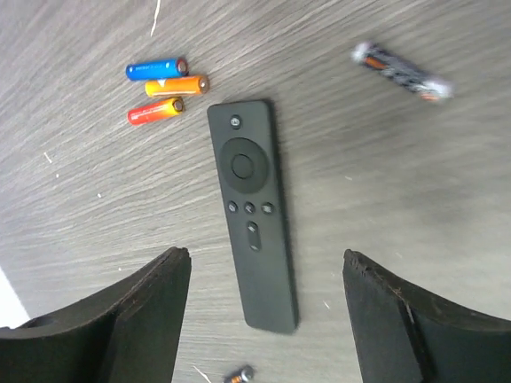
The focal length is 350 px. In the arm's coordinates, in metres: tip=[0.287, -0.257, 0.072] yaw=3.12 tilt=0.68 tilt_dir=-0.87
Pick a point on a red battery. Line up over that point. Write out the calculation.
Red battery: pixel (166, 108)
Spot straight below the gripper: (316, 211)
Offset right in the image ~ -0.097 m
Offset up in the image ~ 0.052 m
Image right, in the arm's axes = (cos(yaw), sin(yaw)) = (cos(3.12), sin(3.12)) = (-1.000, 0.022)
Image up, in the arm's axes = (-sin(yaw), cos(yaw)) = (-0.022, -1.000)
Move = offset right * image right + offset up * image up = -0.097 * (-1.000, 0.022) + 0.052 * (-0.022, -1.000) = (0.096, -0.054) m
Goal = tip + move = (0.287, -0.257) + (0.096, -0.054) = (0.383, -0.311) m
Length of the move = sqrt(0.096**2 + (-0.054)**2) = 0.110 m
Lined up already (within 0.02 m)? 0.110 >= 0.02, so no
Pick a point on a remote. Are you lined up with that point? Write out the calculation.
Remote: pixel (241, 126)
Spot straight below the gripper: (316, 211)
Offset right in the image ~ -0.044 m
Offset up in the image ~ 0.045 m
Image right, in the arm's axes = (cos(yaw), sin(yaw)) = (cos(3.12), sin(3.12)) = (-1.000, 0.022)
Image up, in the arm's axes = (-sin(yaw), cos(yaw)) = (-0.022, -1.000)
Move = offset right * image right + offset up * image up = -0.044 * (-1.000, 0.022) + 0.045 * (-0.022, -1.000) = (0.043, -0.046) m
Goal = tip + move = (0.287, -0.257) + (0.043, -0.046) = (0.330, -0.303) m
Length of the move = sqrt(0.043**2 + (-0.046)**2) = 0.063 m
Lined up (within 0.02 m)? 0.063 >= 0.02, so no
